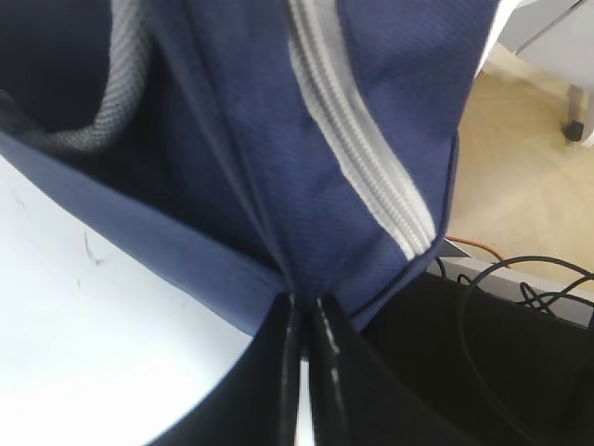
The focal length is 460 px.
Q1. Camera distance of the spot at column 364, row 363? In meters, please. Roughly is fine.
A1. 0.08 m

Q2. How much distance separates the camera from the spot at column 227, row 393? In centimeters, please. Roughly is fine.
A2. 7 cm

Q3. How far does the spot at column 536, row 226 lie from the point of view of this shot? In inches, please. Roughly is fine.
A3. 46 in

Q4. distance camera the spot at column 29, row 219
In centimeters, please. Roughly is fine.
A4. 27 cm

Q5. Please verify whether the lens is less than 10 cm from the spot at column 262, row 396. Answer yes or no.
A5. Yes

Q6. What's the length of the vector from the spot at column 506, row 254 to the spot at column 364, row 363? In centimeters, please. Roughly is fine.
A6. 118 cm

